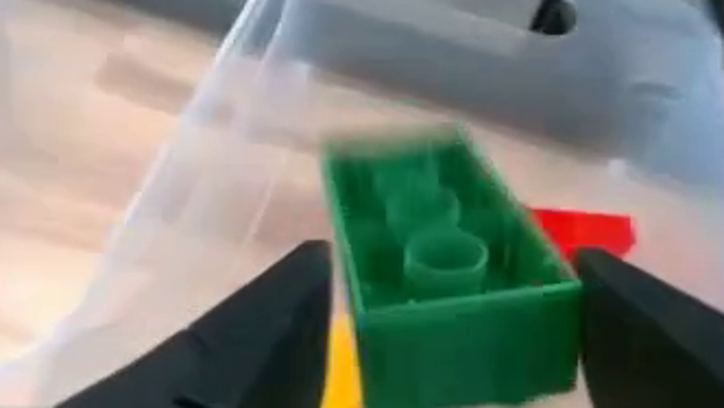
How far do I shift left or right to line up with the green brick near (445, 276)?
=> 0.1 in to the left to line up with the green brick near (445, 276).
